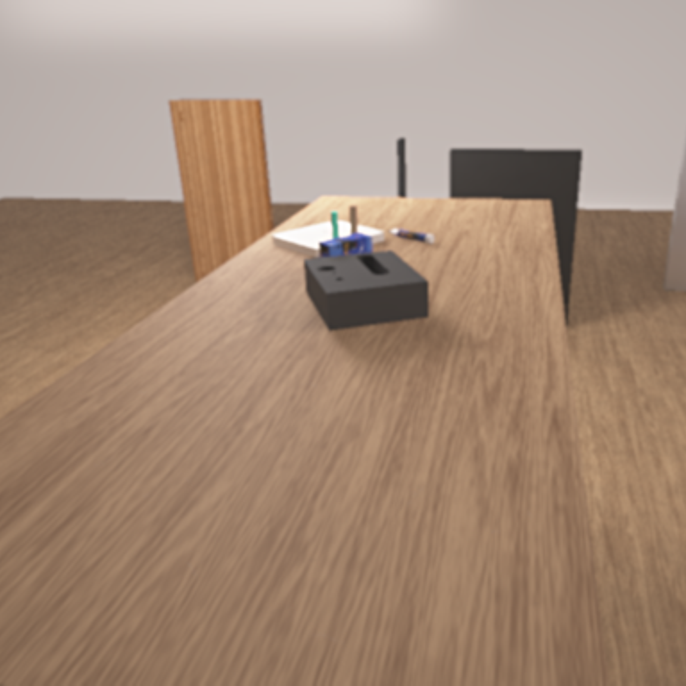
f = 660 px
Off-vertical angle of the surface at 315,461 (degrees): 90
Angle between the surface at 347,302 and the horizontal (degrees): 90
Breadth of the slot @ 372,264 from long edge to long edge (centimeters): 2.6
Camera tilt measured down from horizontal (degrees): 23
